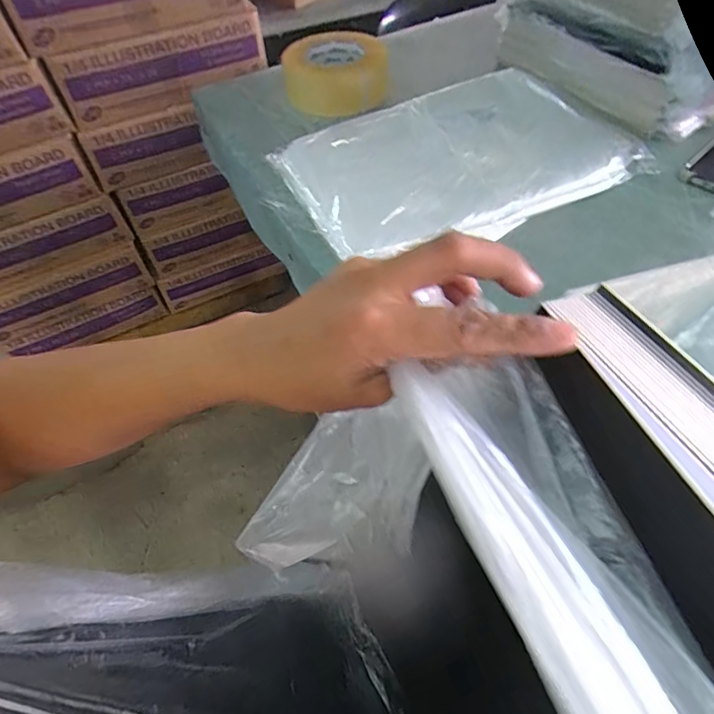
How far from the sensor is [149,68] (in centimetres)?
114.5

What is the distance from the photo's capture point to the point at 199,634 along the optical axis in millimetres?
270

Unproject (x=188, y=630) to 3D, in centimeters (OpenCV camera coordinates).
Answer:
(-9.3, 15.1, 26.5)

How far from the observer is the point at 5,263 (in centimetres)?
112.7

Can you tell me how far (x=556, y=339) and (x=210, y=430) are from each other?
126.8 cm

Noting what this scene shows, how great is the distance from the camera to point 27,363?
0.930 ft

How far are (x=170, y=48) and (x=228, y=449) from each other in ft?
3.357

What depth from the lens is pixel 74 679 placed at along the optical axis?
0.654 feet

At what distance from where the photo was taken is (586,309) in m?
0.214

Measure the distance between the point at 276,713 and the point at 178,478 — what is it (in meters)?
1.077

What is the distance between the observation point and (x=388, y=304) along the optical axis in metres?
0.191

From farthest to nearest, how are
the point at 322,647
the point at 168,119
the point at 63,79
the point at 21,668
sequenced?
the point at 168,119 → the point at 63,79 → the point at 322,647 → the point at 21,668

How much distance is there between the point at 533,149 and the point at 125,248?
1.089 meters

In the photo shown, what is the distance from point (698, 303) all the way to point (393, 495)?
232 millimetres

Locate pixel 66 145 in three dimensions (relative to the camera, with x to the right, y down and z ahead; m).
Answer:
(-0.660, -0.480, 1.092)

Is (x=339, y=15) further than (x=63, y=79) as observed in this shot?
Yes

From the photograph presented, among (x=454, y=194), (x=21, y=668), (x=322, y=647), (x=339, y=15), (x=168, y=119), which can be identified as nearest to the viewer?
(x=21, y=668)

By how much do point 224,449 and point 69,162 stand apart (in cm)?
76.6

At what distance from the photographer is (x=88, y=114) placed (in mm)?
1062

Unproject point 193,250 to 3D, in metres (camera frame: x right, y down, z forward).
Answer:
(-0.454, -0.297, 1.334)

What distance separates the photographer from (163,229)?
127.6cm

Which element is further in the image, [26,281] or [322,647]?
[26,281]

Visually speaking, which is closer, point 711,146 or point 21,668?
point 21,668
